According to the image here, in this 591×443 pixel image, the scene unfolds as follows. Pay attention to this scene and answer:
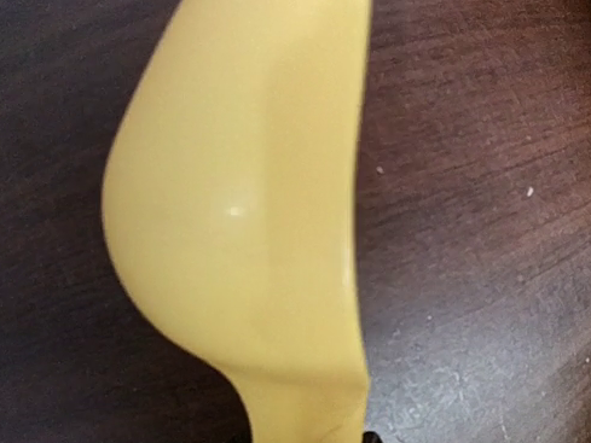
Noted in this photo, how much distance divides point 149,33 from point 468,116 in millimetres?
98

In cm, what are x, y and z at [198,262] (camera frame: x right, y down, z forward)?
(-1.5, 0.6, 6.2)

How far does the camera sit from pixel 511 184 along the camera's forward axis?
0.391 feet

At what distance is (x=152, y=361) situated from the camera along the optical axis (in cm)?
9.6

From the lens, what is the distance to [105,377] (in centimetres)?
9.3

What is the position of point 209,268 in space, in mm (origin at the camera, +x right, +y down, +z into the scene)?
(-13, 7, 62)

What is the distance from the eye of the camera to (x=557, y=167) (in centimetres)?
12.4

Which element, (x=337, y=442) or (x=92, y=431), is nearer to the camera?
(x=337, y=442)

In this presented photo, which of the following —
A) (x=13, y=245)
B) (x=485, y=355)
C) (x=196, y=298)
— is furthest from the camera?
(x=485, y=355)

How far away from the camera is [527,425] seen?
0.379 feet

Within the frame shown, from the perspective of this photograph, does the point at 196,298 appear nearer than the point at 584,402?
Yes

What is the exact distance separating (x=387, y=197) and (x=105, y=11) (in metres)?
0.098

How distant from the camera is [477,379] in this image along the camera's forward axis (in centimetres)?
11.2

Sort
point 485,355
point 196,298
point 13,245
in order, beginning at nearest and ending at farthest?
point 196,298, point 13,245, point 485,355

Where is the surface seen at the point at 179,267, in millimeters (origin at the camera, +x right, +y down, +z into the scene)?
(-18, 7, 62)

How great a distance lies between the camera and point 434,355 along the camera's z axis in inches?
4.34

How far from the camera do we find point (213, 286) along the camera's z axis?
2.44 inches

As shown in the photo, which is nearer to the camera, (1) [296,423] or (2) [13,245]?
(1) [296,423]

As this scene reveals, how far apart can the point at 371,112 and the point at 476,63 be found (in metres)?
0.045

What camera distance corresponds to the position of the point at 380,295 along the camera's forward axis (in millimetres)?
108

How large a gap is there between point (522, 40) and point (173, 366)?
15.9 cm

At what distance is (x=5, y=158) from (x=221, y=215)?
3.03 inches

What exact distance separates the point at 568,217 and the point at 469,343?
6.0cm
